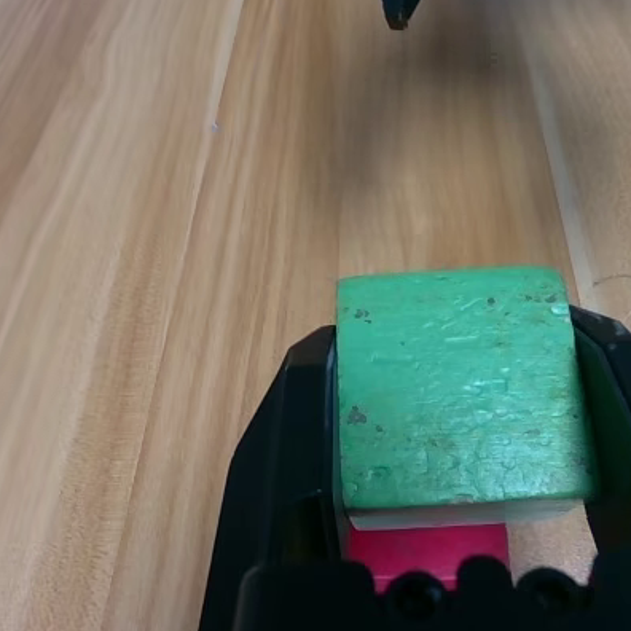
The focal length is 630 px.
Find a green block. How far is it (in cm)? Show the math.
Location: (461, 388)
Edge pixels: (453, 270), (468, 502)
Size in the image = √((468 - 453)² + (502 - 270)²) = 232 px
True size ≈ 4.2 cm
Distance = focal length · true size / size in the image = 630 · 4.2 / 232 = 11.4 cm
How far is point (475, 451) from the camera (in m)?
0.10
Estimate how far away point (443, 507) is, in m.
0.10
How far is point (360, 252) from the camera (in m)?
0.23
